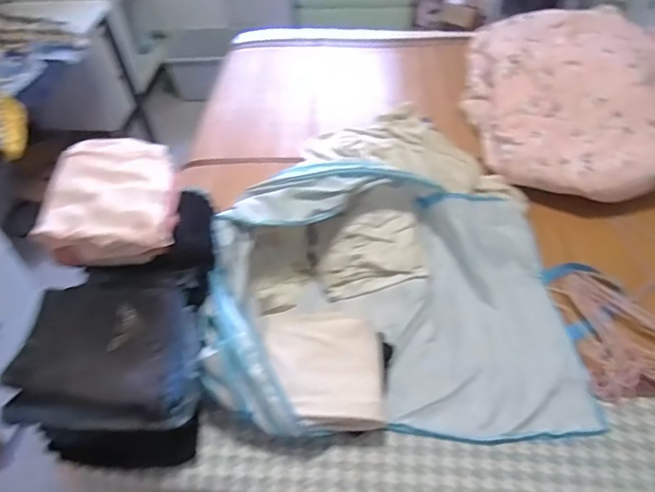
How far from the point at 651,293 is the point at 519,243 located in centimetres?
32.7

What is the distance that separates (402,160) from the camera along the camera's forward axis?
1519 millimetres

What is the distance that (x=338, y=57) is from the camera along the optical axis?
2015 mm

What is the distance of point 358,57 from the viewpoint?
1.986 metres

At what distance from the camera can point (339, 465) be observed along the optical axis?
961 mm

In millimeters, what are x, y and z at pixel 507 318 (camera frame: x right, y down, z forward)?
(418, 167, 1178)

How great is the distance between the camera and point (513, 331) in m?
1.157

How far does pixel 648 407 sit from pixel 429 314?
47.3 cm

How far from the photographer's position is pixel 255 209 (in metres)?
1.157

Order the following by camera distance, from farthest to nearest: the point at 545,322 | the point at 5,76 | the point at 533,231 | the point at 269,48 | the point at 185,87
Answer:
the point at 185,87 → the point at 269,48 → the point at 5,76 → the point at 533,231 → the point at 545,322

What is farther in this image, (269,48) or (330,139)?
(269,48)

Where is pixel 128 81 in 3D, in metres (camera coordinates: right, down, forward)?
(-0.835, -0.688, 2.129)

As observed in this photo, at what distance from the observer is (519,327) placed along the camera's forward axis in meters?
1.162

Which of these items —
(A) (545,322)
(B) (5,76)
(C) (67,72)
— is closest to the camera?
(A) (545,322)

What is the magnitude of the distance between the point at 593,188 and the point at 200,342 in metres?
1.086

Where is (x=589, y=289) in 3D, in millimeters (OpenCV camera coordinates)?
(628, 105, 1219)

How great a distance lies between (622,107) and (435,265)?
2.615ft

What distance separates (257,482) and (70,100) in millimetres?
1621

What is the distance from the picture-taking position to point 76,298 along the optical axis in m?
0.964

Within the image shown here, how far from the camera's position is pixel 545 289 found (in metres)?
1.226

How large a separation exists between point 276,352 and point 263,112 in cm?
101.4

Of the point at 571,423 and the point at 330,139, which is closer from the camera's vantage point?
the point at 571,423

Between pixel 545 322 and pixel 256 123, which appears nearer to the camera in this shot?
pixel 545 322
